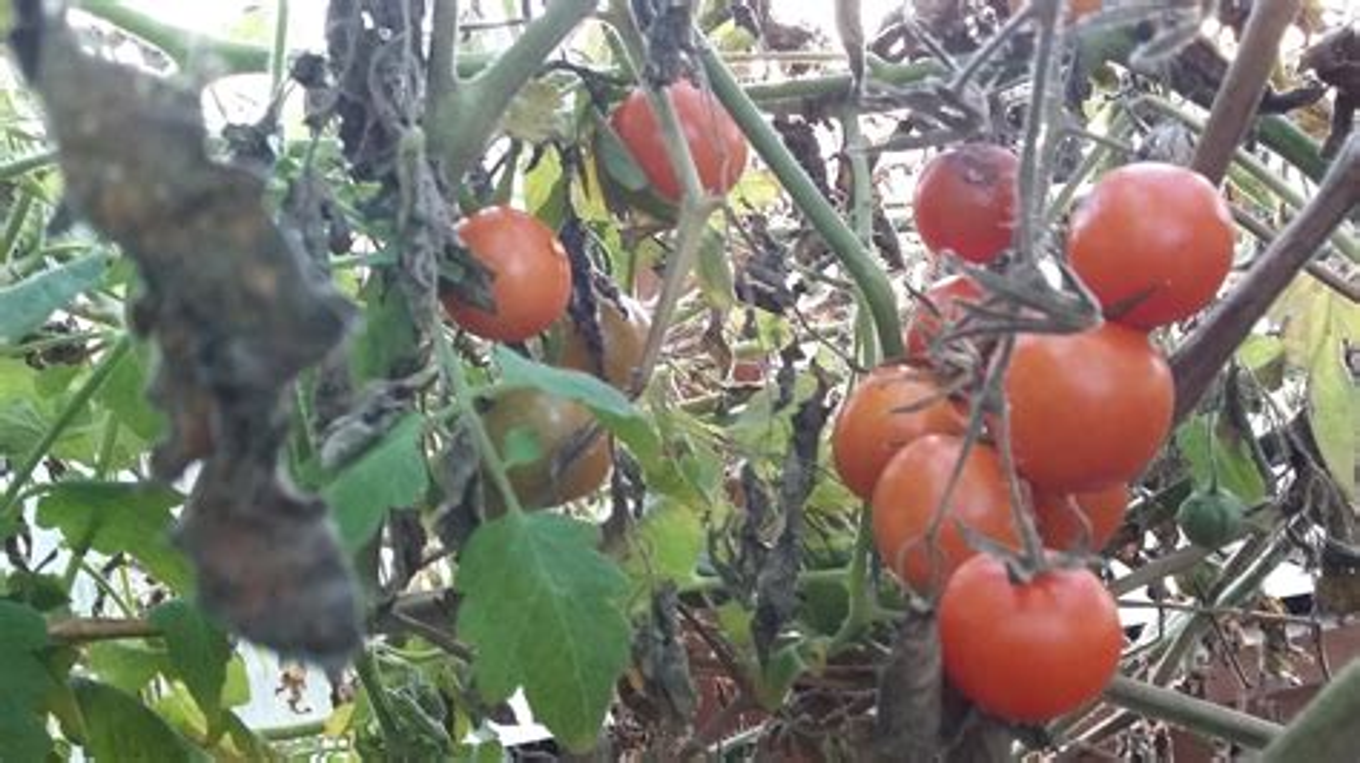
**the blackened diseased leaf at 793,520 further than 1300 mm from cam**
nope

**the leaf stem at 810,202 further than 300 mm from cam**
yep

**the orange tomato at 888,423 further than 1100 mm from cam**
nope

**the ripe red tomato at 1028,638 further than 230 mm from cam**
yep

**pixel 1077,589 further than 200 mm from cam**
yep

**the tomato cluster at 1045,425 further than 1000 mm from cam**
nope

